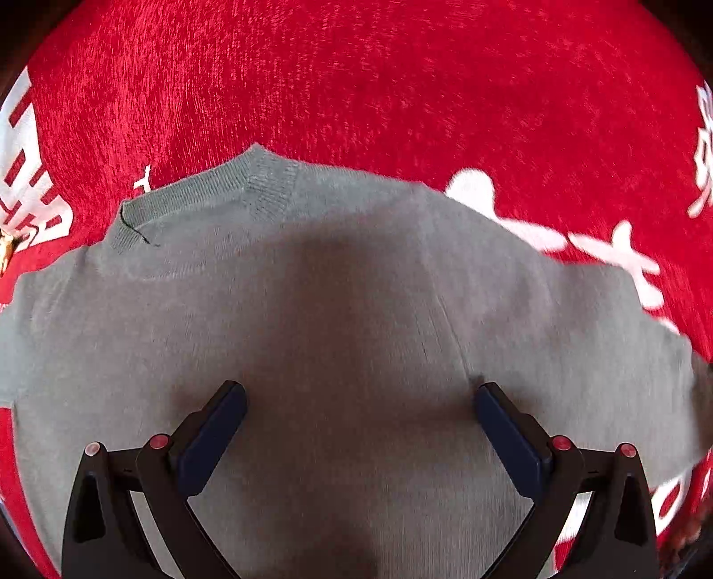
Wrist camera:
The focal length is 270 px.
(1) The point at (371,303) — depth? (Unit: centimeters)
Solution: Around 14.1cm
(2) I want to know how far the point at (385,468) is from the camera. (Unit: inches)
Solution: Around 3.9in
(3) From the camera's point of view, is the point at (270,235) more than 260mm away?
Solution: No
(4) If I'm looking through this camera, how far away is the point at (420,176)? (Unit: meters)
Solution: Around 0.181m
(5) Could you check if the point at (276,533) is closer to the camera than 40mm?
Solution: No
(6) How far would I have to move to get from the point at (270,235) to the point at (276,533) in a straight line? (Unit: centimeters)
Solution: Around 16.7cm
